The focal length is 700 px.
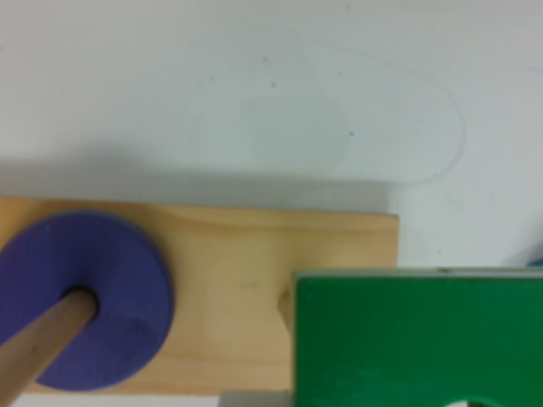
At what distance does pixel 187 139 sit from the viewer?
0.332 metres

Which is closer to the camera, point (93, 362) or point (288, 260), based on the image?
point (93, 362)

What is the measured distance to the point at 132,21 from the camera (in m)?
0.328

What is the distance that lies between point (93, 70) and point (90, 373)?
5.38 inches

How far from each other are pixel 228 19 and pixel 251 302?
0.430 feet

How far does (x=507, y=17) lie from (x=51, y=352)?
0.255m

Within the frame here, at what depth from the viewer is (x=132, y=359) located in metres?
0.295

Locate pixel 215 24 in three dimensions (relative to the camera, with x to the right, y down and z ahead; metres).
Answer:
(-0.026, -0.083, 0.331)

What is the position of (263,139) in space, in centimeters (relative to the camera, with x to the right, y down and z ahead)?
(-0.4, -3.0, 33.4)

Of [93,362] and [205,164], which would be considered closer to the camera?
[93,362]

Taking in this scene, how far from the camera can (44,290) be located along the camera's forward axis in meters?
0.289

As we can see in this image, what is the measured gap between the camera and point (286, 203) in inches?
13.20

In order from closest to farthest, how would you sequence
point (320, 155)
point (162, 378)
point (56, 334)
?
point (56, 334) → point (162, 378) → point (320, 155)

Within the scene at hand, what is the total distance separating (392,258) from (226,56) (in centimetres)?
12.1

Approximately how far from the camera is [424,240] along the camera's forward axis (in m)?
0.340

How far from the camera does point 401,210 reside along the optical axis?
33.9cm

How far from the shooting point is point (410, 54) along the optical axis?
0.337 m

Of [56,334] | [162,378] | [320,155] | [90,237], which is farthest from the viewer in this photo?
[320,155]

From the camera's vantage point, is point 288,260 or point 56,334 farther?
point 288,260

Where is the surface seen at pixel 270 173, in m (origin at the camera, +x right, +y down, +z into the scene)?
(-0.001, -0.014, 0.334)

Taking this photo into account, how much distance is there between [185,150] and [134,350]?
95 millimetres

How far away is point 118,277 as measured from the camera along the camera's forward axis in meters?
0.291

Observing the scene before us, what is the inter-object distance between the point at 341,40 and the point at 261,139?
0.060m
